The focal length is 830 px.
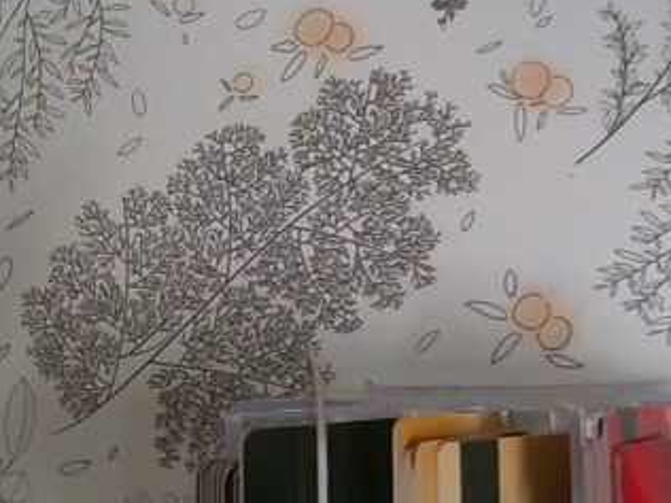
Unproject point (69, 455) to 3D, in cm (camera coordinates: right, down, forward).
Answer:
(-7.2, 5.5, 21.7)

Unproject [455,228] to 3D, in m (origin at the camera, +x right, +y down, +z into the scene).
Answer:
(0.031, -0.006, 0.220)

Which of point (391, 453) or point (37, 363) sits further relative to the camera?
point (37, 363)

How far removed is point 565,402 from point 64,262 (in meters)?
0.14

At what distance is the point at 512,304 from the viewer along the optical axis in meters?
0.21

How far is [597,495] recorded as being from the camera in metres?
0.16

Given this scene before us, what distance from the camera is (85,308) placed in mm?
224

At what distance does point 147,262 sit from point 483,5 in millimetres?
114

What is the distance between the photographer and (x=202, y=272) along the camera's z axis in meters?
0.22

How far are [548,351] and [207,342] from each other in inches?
3.52

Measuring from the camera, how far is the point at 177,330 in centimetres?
22.1

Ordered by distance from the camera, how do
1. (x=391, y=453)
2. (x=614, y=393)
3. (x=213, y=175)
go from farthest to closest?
(x=213, y=175)
(x=614, y=393)
(x=391, y=453)

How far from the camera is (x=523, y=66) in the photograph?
22.5 centimetres

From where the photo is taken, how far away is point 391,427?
152mm

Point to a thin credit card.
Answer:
[321,446]

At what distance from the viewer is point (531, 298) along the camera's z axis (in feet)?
0.71

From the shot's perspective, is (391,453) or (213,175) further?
(213,175)

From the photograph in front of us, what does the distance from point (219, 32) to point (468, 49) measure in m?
0.07
